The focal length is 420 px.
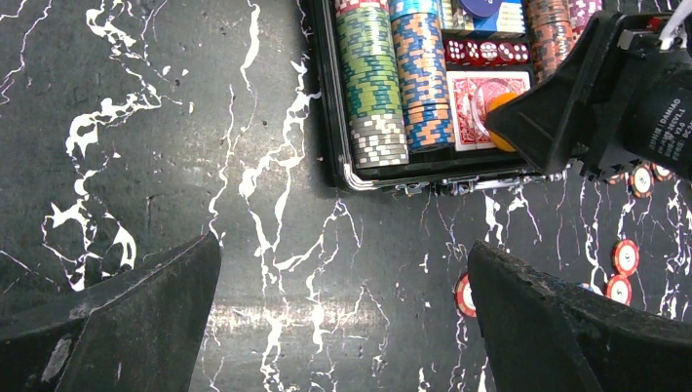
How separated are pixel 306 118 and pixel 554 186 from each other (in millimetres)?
260

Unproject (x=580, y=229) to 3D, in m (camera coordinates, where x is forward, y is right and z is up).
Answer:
(0.428, 0.241, -0.035)

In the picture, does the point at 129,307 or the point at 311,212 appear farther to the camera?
the point at 311,212

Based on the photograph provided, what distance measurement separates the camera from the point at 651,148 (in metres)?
0.234

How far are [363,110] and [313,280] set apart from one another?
0.423 feet

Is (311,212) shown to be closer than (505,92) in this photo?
Yes

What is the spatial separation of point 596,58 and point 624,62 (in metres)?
0.016

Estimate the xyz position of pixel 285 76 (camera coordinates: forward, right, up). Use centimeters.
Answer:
(31.2, -4.5, 8.8)

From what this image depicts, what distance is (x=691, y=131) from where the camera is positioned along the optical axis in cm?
21.4

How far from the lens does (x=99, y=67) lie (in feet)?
0.867

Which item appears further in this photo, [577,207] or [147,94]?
[577,207]

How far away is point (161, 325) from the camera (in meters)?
0.105

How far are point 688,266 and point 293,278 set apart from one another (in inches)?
19.30

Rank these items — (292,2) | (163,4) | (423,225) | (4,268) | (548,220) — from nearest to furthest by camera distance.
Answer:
(4,268) → (163,4) → (292,2) → (423,225) → (548,220)

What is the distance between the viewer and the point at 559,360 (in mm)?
85

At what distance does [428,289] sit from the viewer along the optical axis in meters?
0.354

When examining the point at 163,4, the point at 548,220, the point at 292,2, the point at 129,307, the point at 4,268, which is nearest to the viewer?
the point at 129,307

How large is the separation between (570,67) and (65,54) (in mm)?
307

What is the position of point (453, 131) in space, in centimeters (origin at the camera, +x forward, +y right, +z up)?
(33.5, 8.6, 5.1)

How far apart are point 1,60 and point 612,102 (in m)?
0.355

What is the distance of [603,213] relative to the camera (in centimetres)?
44.3

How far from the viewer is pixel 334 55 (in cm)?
28.9

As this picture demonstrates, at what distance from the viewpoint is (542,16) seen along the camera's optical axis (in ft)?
1.196
